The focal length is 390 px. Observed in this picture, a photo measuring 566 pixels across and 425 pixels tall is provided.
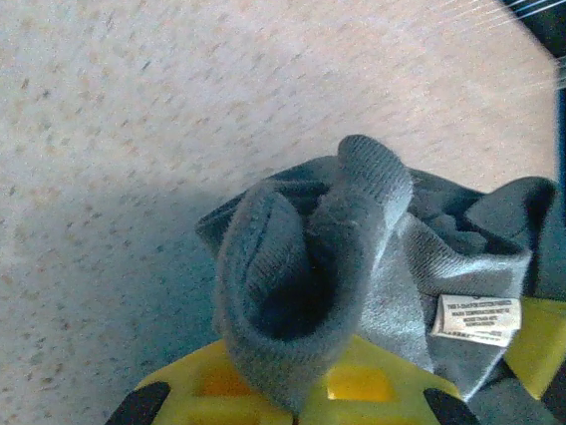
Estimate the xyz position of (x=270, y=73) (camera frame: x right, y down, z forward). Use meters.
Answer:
(-0.007, -0.081, 0.225)

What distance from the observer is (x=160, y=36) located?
18.3 cm

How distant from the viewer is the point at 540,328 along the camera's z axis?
14.7 cm

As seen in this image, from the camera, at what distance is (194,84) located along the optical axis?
19.4 cm

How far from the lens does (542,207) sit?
16.7cm

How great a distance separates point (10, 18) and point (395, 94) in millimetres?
250

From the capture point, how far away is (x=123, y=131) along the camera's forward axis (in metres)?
0.172

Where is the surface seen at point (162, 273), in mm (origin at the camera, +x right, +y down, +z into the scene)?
(-56, 29, 183)

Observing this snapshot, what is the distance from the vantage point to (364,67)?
0.280m

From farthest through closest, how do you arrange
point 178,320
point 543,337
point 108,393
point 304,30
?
1. point 304,30
2. point 178,320
3. point 108,393
4. point 543,337

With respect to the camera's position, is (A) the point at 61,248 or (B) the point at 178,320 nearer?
(A) the point at 61,248

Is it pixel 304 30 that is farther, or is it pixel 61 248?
pixel 304 30

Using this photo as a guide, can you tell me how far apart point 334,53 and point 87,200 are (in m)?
0.184

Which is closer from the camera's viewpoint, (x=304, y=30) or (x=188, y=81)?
(x=188, y=81)

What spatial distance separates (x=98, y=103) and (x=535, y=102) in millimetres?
559

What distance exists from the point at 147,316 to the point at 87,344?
0.026 meters

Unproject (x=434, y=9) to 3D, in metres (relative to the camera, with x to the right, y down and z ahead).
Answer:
(0.141, -0.188, 0.348)

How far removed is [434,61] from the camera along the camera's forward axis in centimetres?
34.5

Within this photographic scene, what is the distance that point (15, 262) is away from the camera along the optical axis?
5.77 inches

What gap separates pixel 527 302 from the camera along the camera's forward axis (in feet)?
0.502

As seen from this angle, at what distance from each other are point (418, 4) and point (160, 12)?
24.5 cm

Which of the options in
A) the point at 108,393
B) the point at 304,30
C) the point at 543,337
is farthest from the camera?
the point at 304,30

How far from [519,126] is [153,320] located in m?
0.488
